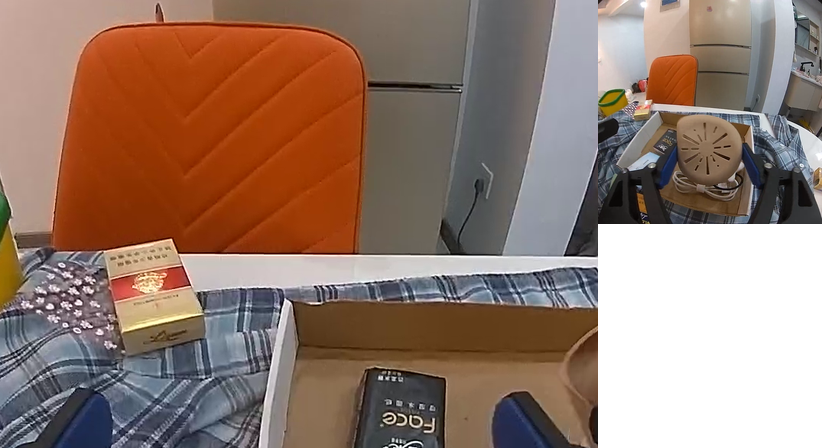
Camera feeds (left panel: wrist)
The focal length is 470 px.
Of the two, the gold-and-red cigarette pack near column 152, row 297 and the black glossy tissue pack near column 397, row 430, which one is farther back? The gold-and-red cigarette pack
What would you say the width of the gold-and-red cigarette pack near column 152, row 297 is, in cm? 5.5 cm
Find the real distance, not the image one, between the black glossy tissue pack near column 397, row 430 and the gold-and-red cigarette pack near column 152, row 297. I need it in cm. 17.7 cm
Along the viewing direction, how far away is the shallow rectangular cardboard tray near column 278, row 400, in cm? 23.5 cm
